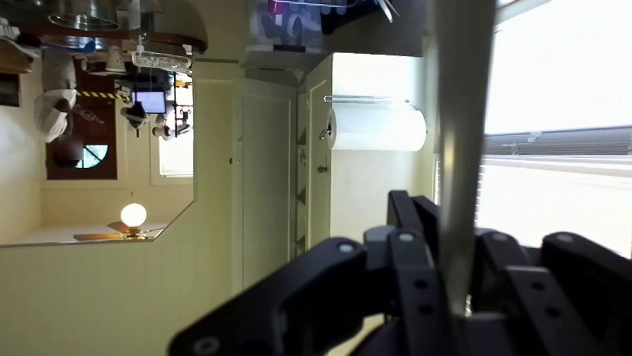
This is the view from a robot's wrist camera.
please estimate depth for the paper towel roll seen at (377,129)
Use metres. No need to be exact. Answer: 1.28 m, roughly.
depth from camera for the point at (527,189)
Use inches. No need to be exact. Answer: Approximately 37 in.
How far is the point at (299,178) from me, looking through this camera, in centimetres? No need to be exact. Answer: Depth: 216 cm.
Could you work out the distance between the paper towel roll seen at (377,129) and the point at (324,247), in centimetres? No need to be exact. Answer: Looks like 118 cm.
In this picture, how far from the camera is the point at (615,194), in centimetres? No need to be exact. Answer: It's 72 cm away.
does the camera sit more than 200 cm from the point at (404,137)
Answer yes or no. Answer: No.
